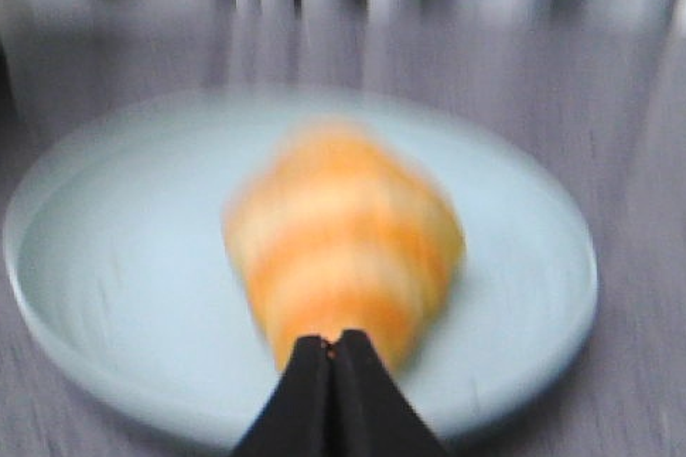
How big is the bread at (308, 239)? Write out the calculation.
Actual size ≈ 7.8 cm
Edges: (244, 190), (425, 328)
Size in pixels = sqrt((425 - 244)^2 + (328 - 190)^2) = 228 px
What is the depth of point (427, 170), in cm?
32.2
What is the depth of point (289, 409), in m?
0.087
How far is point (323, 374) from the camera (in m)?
0.097
